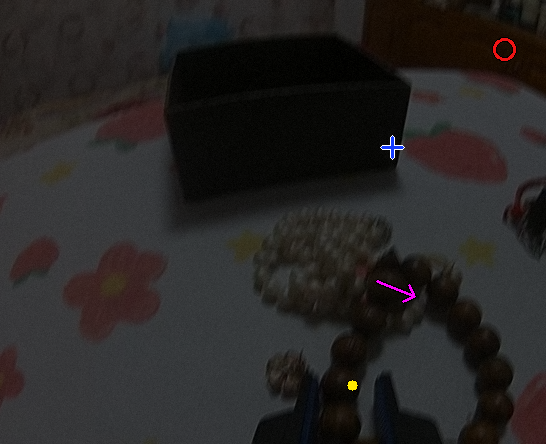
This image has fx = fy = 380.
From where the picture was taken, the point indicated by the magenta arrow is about 14.4 centimetres away.
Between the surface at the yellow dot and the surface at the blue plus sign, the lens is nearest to the surface at the yellow dot.
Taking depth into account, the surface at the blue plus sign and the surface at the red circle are 143.0 centimetres apart.
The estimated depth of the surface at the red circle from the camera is 119.5 centimetres.
